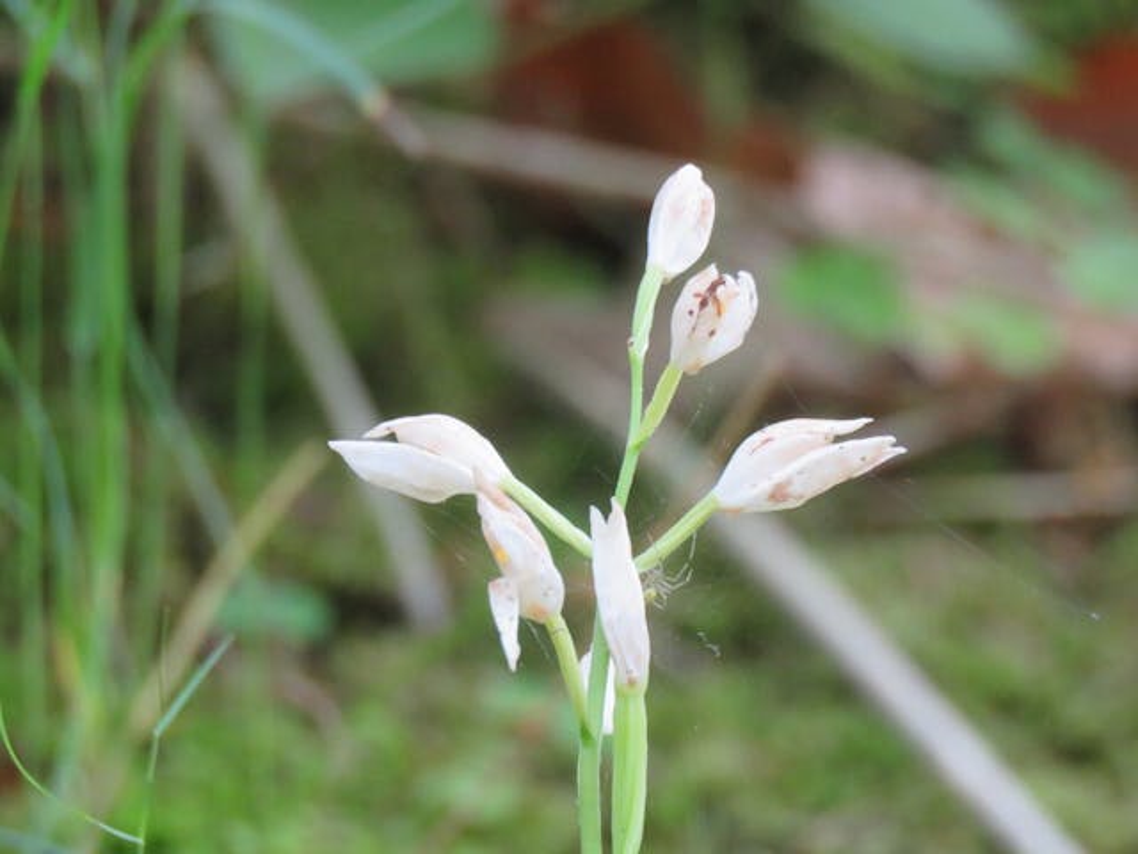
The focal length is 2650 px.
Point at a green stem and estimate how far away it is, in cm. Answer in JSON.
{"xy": [637, 376], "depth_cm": 27.2}
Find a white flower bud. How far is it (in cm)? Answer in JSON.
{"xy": [797, 463], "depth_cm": 27.1}
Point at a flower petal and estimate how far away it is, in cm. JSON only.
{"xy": [619, 598], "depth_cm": 26.3}
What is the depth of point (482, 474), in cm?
27.0
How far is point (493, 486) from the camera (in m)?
0.270
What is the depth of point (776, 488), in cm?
27.1
